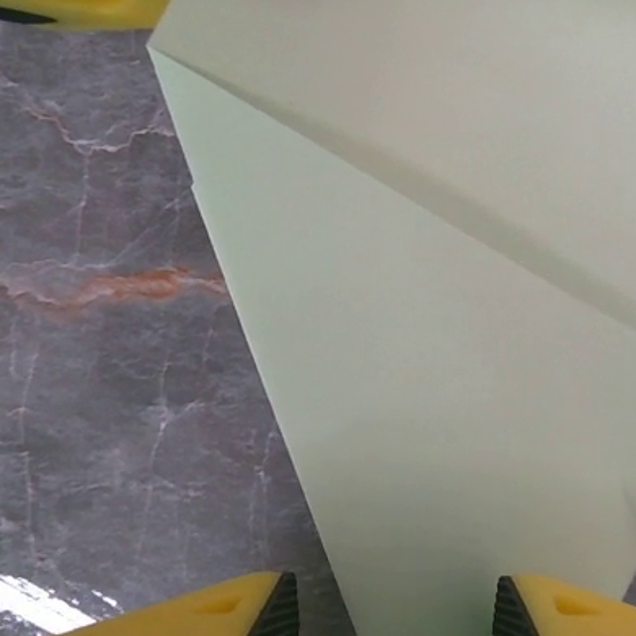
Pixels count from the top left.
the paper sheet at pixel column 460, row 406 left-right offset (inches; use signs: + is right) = +0.4
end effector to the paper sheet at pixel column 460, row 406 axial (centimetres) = 2.9
